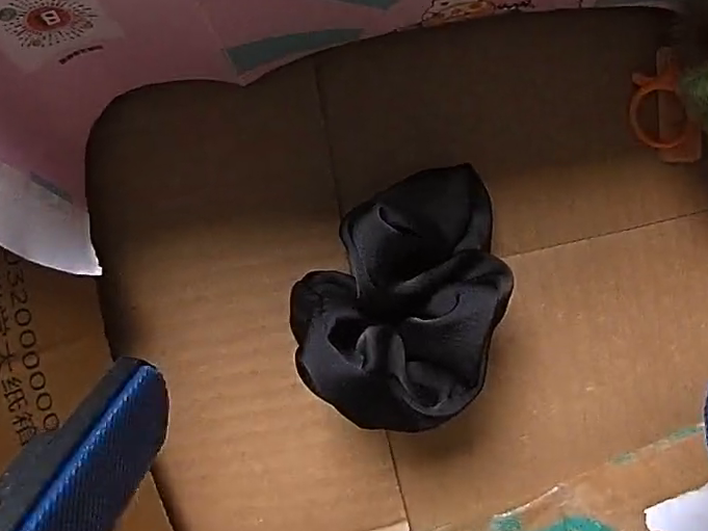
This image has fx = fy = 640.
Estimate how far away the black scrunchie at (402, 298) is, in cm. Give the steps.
True size ≈ 5.9 cm
Edges: (368, 200), (435, 429)
Size in pixels = √((435 - 368)² + (429 - 200)²) = 239 px
Distance = focal length · true size / size in pixels = 640 · 5.9 / 239 = 15.8 cm
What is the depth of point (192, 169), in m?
0.181
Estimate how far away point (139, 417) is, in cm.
9.7
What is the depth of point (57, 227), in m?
0.143
